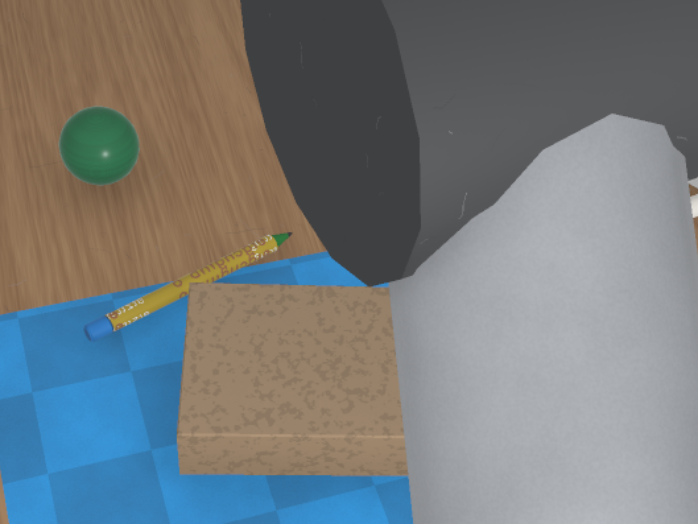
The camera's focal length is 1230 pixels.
The direct distance between the pen at (181, 287) and the spot at (380, 438) works out to 15 cm.
The Euclidean distance from the ball at (99, 145) to the box at (289, 382) measures 18 cm.
The distance between the lens and the ball at (99, 145) is 66 cm.
The estimated depth of the box at (289, 382) from the camera is 57 cm.
Measured from the camera, the pen at (181, 287) is 63 cm away.
The range from the camera to the spot at (445, 119) is 23 cm.
